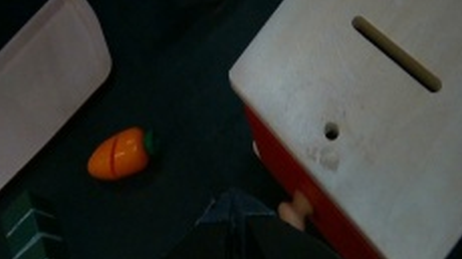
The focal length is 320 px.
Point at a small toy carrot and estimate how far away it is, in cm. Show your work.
Location: (127, 153)
Edge pixels: (89, 168), (156, 141)
Size in the image = √((156 − 89)² + (168 − 141)²) = 72 px
Physical size ≈ 7.8 cm
Depth = focal length × physical size / size in the image = 320 × 7.8 / 72 = 34.7 cm
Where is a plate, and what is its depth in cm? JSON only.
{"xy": [33, 85], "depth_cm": 41.5}
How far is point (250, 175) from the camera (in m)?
0.31
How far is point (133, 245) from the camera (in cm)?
32.7
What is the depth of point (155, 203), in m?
0.33
